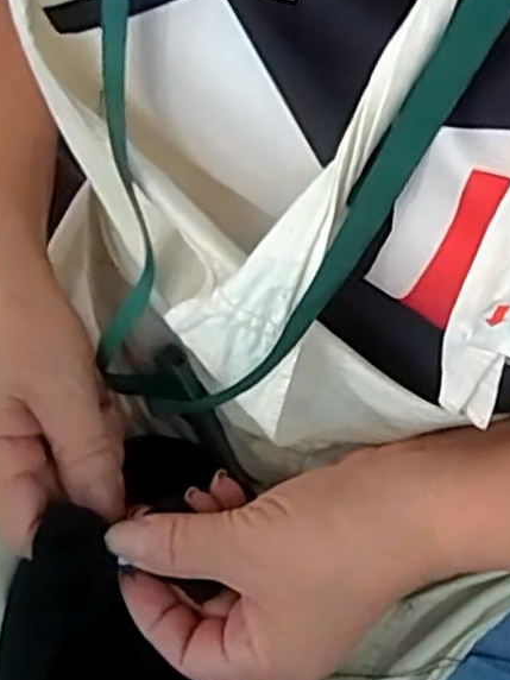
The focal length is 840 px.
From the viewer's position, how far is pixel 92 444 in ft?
1.070

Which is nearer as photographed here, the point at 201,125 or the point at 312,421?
the point at 201,125

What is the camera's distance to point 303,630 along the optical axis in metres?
0.270

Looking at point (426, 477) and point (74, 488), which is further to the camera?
point (74, 488)

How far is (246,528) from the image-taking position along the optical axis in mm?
281

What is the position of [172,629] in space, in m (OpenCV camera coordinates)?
(-0.031, 0.109, 0.302)

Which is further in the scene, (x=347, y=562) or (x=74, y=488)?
(x=74, y=488)

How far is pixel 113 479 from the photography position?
1.079 feet

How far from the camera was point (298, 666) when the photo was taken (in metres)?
0.277

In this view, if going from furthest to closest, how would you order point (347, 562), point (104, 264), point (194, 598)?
1. point (104, 264)
2. point (194, 598)
3. point (347, 562)

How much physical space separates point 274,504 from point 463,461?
6.5 centimetres

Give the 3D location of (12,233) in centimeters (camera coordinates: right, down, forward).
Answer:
(-9.3, -3.9, 33.7)

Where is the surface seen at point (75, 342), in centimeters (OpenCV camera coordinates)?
(-7.0, 0.2, 33.2)

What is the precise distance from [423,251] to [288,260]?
0.035 meters

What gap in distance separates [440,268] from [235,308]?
62 millimetres

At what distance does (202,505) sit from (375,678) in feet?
0.336

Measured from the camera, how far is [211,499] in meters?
0.321

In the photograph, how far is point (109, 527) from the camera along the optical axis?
31.2 centimetres

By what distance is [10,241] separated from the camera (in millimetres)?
336

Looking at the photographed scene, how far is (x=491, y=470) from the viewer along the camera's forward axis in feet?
0.886

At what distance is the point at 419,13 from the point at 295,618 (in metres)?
0.185

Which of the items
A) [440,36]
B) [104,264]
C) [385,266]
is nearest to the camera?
[440,36]

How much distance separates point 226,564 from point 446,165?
0.513 ft
